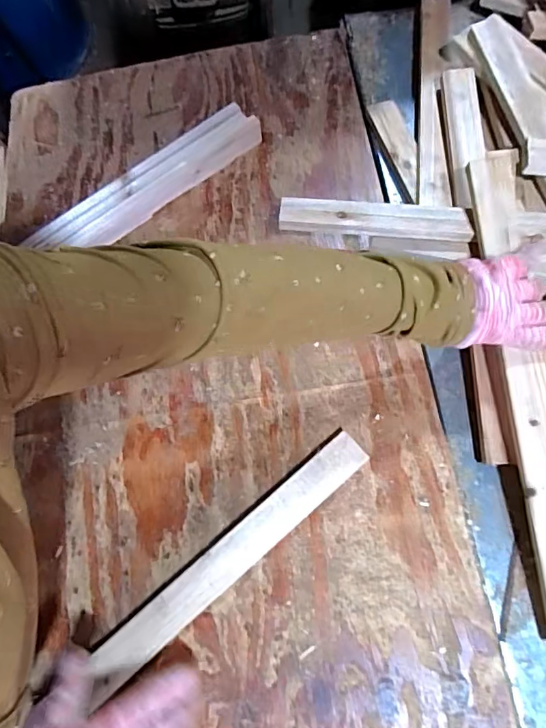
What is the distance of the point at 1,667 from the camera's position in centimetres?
25.8

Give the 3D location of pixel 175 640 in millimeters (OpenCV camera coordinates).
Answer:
(-98, 277, 485)

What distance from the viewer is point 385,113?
66.0 cm

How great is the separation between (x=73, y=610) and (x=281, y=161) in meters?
0.590

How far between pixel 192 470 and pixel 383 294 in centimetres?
28.5

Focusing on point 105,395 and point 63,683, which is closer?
point 63,683

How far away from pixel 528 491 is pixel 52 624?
497mm

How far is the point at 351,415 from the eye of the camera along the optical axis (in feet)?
1.771

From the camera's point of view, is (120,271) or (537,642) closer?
(120,271)

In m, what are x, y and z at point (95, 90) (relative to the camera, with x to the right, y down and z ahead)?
(-0.261, -0.401, 0.708)

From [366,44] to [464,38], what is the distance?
14.7 cm

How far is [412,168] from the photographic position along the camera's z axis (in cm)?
63.2

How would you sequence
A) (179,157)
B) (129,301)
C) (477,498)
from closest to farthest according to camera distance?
(129,301) → (477,498) → (179,157)

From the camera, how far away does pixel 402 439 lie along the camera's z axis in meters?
0.525

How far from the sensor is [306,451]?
1.737 feet

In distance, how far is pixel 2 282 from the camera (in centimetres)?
22.5

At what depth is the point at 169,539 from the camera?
1.689 feet

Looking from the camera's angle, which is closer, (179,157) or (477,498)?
(477,498)

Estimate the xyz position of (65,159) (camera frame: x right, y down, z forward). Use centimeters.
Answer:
(-29.0, -28.7, 67.7)

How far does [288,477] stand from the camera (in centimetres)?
51.9

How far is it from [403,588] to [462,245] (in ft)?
1.208

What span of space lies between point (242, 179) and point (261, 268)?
0.366 meters

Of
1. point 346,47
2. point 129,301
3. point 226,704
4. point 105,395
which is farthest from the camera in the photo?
point 346,47
